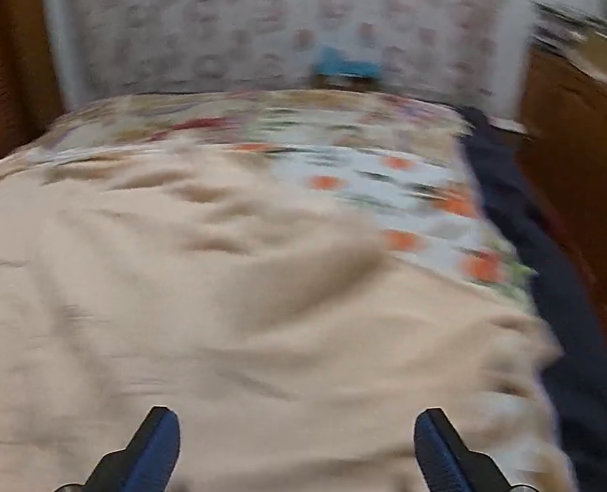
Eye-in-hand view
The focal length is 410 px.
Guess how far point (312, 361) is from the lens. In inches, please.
7.2 inches
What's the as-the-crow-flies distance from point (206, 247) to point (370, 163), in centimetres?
15.6 centimetres
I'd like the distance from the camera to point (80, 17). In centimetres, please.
171.6 centimetres
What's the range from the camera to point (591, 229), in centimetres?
118.1 centimetres
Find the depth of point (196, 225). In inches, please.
10.4 inches
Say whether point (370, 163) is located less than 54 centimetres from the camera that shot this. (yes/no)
Yes
